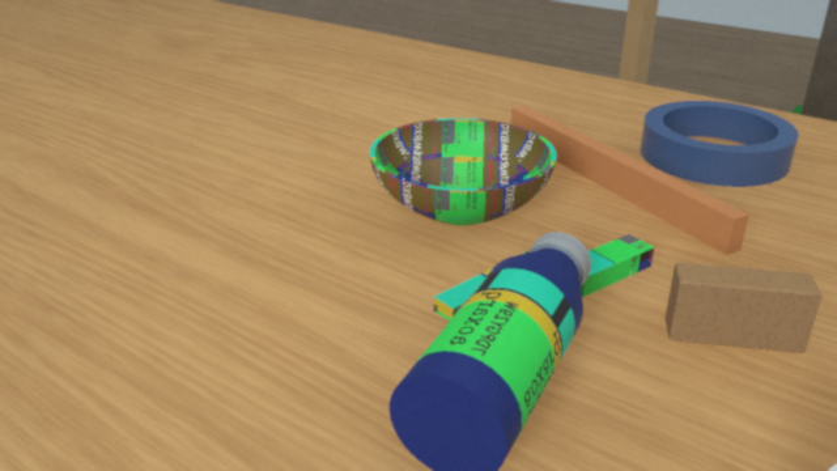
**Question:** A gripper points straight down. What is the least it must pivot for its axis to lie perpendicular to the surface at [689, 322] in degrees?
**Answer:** 90

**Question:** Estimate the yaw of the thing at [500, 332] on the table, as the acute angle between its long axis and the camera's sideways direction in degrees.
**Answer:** 63

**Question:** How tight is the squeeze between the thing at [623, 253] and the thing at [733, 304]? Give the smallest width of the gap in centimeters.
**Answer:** 4

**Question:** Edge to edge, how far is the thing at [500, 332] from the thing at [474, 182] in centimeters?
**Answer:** 4

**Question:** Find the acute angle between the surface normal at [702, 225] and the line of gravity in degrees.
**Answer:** 90

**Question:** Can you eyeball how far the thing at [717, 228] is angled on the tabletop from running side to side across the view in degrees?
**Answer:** 60

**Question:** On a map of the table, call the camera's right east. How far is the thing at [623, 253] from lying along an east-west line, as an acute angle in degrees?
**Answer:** 35

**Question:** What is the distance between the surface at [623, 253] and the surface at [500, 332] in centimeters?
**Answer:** 14

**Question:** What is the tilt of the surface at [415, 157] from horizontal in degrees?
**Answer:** 50

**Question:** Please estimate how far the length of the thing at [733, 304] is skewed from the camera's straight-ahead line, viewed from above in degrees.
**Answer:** 80

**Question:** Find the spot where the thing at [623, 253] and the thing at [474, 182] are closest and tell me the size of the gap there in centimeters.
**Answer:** 5

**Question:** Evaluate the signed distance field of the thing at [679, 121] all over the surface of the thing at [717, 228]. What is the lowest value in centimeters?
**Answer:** 4

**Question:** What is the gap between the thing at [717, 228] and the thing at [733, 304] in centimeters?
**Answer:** 7

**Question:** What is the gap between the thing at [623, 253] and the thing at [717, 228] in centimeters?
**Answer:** 5

